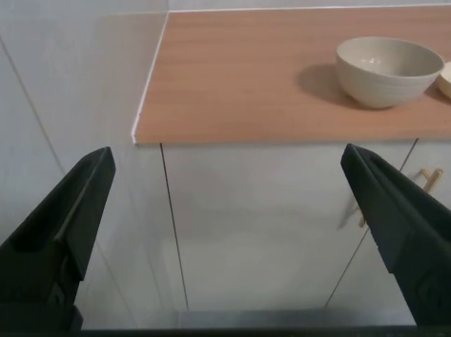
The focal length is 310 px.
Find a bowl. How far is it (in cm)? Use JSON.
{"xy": [391, 80], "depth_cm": 40.5}
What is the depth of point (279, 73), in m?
0.570
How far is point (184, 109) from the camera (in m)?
0.465
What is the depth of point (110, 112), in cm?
33.5
